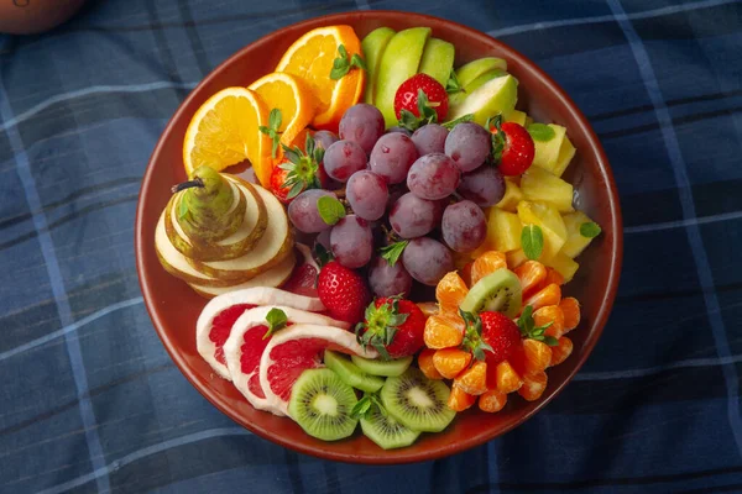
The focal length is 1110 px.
Give me the direct distance from the point at x=123, y=256 to the grapefruit slice at x=230, y=313.
(a) 154 mm
(b) 82 mm
(c) 548 mm
(d) 290 mm
a
Which is at less depth: the fruit platter at x=377, y=237 or the point at x=66, y=147?
(a) the fruit platter at x=377, y=237
(b) the point at x=66, y=147
a
Does the gap between the lens and the orange wedge at x=319, y=69 exceed 470 mm?
(a) No
(b) Yes
b
Let me check the distance from the orange wedge at x=319, y=69 to the fruit platter at x=377, y=237.
(a) 127 mm
(b) 76 mm
a
Say the depth of the brown ceramic plate at x=470, y=422.
(a) 331 mm
(b) 706 mm
(c) 1505 mm
b
Depth estimate for the pear slice at x=261, y=250, please.
(a) 3136 mm
(b) 691 mm
(c) 1473 mm
b
